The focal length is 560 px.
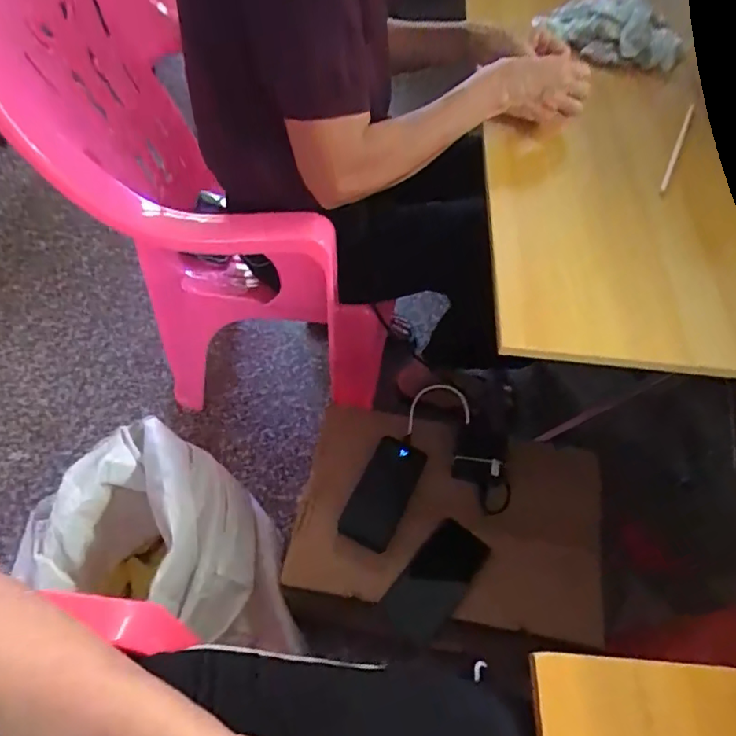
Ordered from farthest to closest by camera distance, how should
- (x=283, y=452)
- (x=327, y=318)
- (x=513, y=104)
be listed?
(x=283, y=452), (x=327, y=318), (x=513, y=104)

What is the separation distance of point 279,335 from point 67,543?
571 millimetres

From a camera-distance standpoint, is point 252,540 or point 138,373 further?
point 138,373

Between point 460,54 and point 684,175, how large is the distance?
0.439 metres

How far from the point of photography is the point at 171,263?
0.850 metres

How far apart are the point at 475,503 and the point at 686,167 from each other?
51.3 cm

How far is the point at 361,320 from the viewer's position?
875 millimetres

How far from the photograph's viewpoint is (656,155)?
70.7 centimetres

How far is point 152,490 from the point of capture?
28.00 inches

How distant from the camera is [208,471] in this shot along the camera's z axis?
76.2 cm

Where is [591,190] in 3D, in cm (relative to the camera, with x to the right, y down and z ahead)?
(26.3, -20.9, 65.5)

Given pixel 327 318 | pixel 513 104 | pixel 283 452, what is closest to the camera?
pixel 513 104

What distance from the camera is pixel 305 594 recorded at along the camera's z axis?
28.89 inches

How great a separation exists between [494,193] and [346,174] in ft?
0.553

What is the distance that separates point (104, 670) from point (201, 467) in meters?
0.430

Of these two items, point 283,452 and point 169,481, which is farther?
point 283,452

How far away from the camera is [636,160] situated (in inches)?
27.31

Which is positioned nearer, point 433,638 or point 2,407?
point 433,638

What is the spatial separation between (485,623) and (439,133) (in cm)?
60.5

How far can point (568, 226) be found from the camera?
0.616m

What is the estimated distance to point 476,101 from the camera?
2.077 ft

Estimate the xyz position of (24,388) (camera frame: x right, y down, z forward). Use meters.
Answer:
(-0.651, 0.040, 1.057)

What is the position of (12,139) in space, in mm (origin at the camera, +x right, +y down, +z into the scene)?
(-372, -240, 584)
